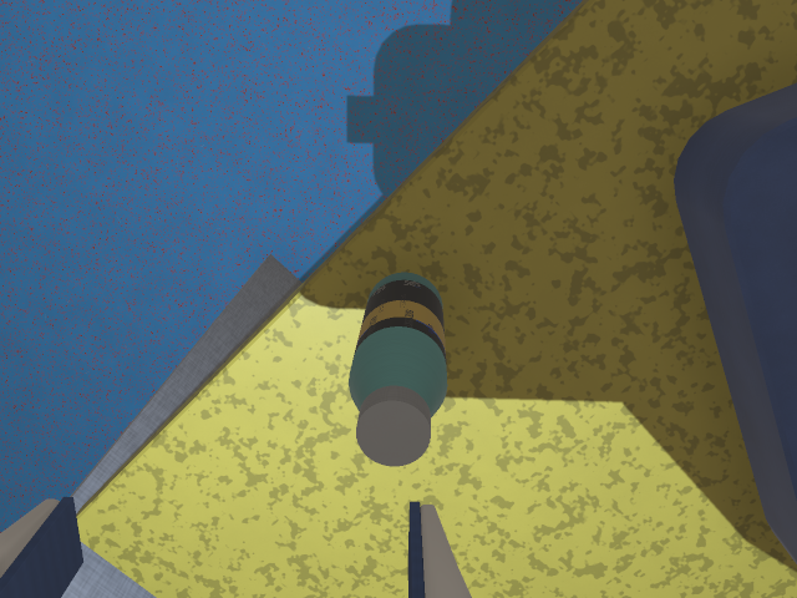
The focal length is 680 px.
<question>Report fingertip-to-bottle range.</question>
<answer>18 centimeters</answer>
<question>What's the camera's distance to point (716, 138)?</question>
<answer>34 centimeters</answer>
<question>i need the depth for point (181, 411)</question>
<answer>44 centimeters</answer>
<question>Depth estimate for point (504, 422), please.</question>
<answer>43 centimeters</answer>
